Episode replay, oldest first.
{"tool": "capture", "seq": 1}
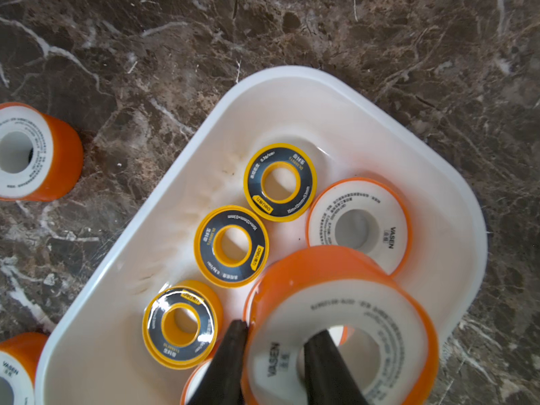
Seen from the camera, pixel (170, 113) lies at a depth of 19.7 cm.
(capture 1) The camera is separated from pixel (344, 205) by 15.5 cm.
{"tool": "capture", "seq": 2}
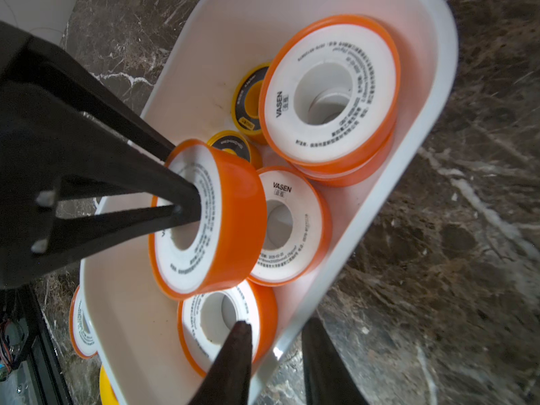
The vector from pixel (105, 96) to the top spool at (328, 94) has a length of 10.9 cm.
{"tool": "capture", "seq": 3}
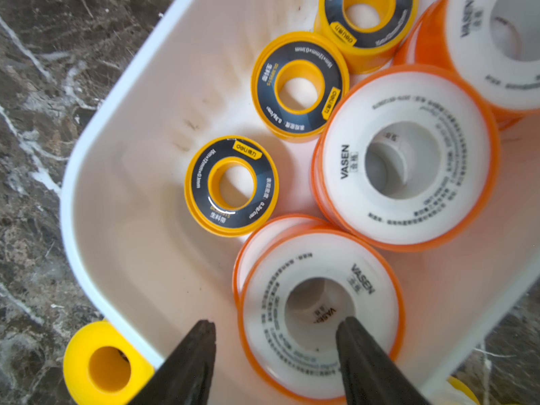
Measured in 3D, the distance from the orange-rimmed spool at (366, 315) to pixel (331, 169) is 6.2 cm.
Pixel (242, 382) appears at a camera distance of 10.5 cm.
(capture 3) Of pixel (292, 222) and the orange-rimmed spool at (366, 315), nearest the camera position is the orange-rimmed spool at (366, 315).
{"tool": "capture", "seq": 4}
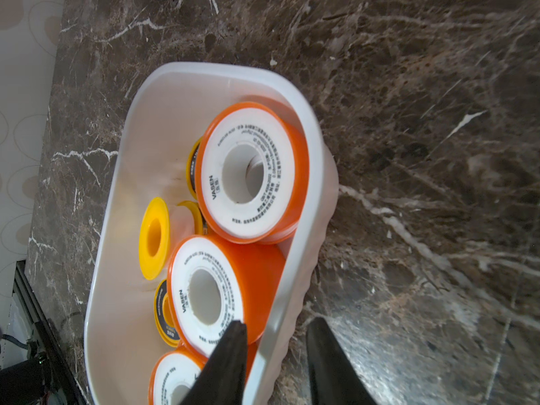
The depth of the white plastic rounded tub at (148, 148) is 18.2 cm.
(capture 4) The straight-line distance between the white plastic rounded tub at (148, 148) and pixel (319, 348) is 17.6 cm.
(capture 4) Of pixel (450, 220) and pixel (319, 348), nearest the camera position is pixel (319, 348).
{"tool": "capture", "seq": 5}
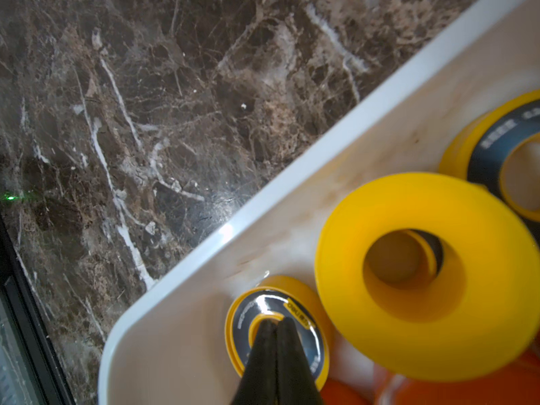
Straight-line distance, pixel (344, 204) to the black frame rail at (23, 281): 35.2 cm.
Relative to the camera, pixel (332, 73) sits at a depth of 11.7 cm.
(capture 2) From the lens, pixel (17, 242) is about 7.7 cm away.
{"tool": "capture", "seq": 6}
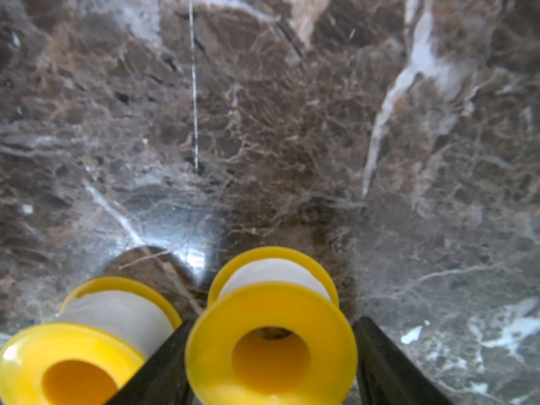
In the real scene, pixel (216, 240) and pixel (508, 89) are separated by 11.7 cm, point to point.
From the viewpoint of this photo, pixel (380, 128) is 8.0 cm away.
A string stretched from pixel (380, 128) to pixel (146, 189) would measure 9.0 cm.
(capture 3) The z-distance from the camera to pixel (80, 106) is 16.4 cm.
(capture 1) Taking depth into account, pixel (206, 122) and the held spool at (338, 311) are 10.8 cm apart.
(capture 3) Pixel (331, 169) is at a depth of 9.9 cm.
